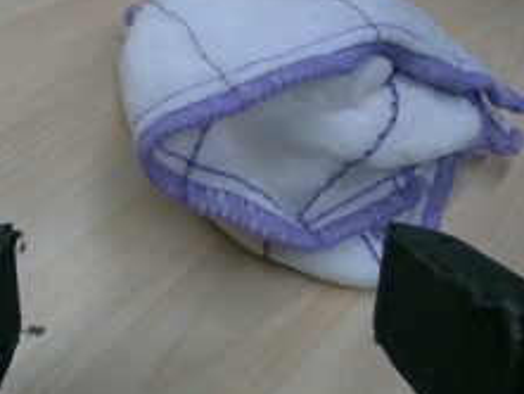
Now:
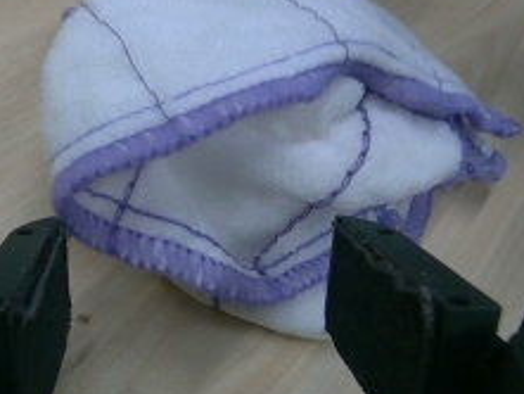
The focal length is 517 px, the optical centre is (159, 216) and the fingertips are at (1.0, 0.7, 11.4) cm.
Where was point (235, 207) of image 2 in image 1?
[282, 166]
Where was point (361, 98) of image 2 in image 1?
[390, 75]
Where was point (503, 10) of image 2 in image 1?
[522, 5]
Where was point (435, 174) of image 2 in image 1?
[456, 139]
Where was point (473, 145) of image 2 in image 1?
[492, 121]
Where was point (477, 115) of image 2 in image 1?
[494, 90]
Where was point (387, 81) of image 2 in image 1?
[413, 60]
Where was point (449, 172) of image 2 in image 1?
[469, 138]
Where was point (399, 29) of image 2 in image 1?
[423, 19]
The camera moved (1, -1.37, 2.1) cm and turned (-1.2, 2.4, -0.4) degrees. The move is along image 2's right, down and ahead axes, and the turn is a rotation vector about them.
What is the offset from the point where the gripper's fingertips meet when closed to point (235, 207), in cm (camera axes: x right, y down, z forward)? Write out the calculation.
Match in image 1: (282, 166)
Lens distortion: small
Without the rotation = (282, 166) rotated by (1.2, -2.4, 0.4) degrees = (260, 156)
Parallax in y = 156 − 207 = -51 px
Pixels from centre = 156 − 216 = -60 px
Depth = (focal length × move down − pixels from centre × move ahead) ÷ parallax = (517 × (-1.37) − (-60) × 2.1) ÷ (-51) = (-708.29 − (-126)) ÷ (-51) = -582.29 ÷ (-51) = 11.4 cm
Right of the camera = (x − centre x) × depth ÷ focal length = (235 − 159) × 11.4 ÷ 517 = 1.7 cm
Down from the camera = (y − centre y) × depth ÷ focal length = (207 − 216) × 11.4 ÷ 517 = -0.2 cm
Offset = (right, down, depth) − fingertips = (1.7, -0.2, 11.4) − (1.0, 0.7, 11.4) = (0.7, -0.9, 0.0) cm
Would closing now pinch that exact spot? yes
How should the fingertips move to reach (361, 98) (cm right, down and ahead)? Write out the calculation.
Match in image 1: (390, 75)
Lens distortion: small
Without the rotation = (390, 75) rotated by (1.2, -2.4, 0.4) degrees = (367, 67)
Parallax in y = 67 − 98 = -31 px
Pixels from centre = 67 − 216 = -149 px
Depth = (focal length × move down − pixels from centre × move ahead) ÷ parallax = (517 × (-1.37) − (-149) × 2.1) ÷ (-31) = (-708.29 − (-312.9)) ÷ (-31) = -395.39 ÷ (-31) = 12.8 cm
Right of the camera = (x − centre x) × depth ÷ focal length = (361 − 159) × 12.8 ÷ 517 = 5.0 cm
Down from the camera = (y − centre y) × depth ÷ focal length = (98 − 216) × 12.8 ÷ 517 = -2.9 cm
Offset = (right, down, depth) − fingertips = (5.0, -2.9, 12.8) − (1.0, 0.7, 11.4) = (4.0, -3.6, 1.4) cm
Would closing now pinch that exact spot? no
